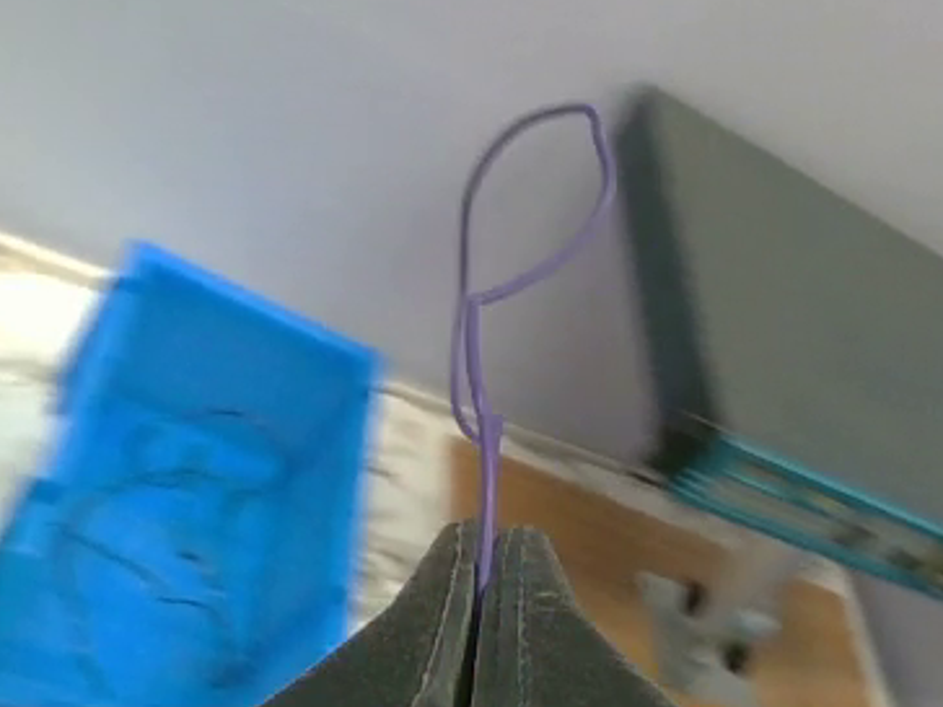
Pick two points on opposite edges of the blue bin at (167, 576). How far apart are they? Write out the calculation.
True span ≈ 14.5 cm
Edge pixels: (42, 473), (347, 595)
Apparent span = √((347 - 42)² + (595 - 473)²) = 328 px
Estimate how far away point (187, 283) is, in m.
0.542
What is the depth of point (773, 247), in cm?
55.5
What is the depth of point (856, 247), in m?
0.625
